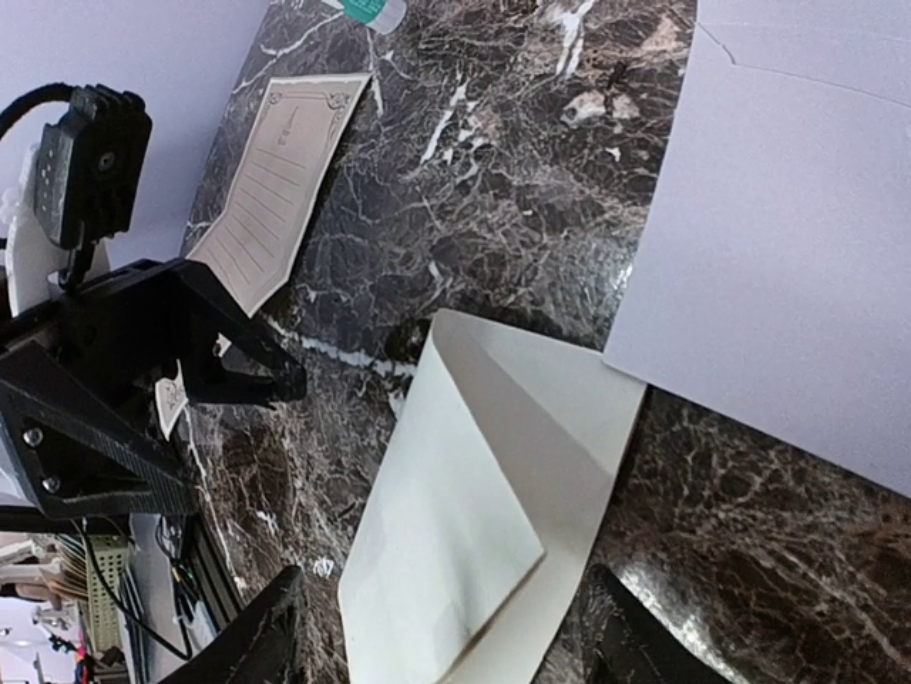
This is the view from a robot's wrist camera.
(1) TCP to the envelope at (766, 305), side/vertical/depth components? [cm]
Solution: 7.7 centimetres right / 5.3 centimetres up / 3.1 centimetres forward
